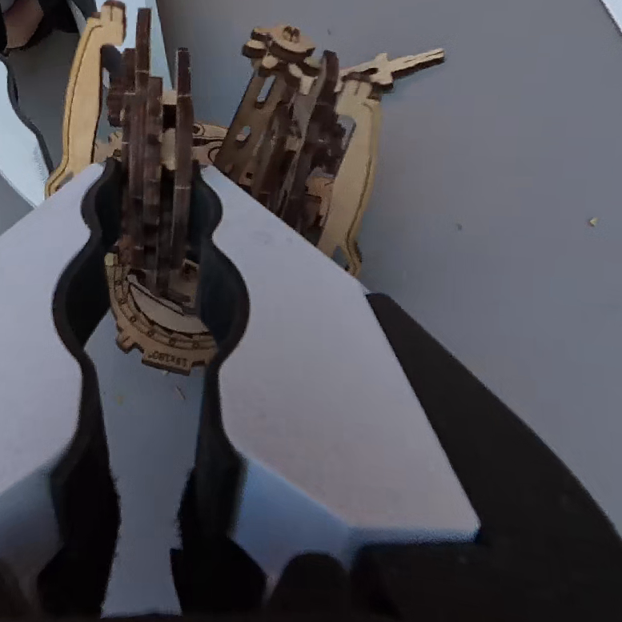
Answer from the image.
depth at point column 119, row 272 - 15.4 centimetres
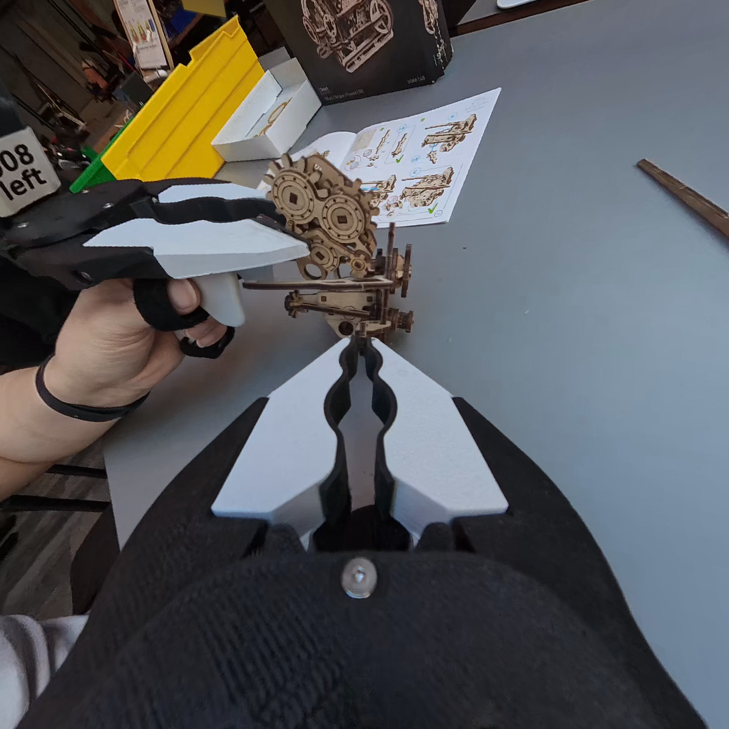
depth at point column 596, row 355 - 14.2 centimetres
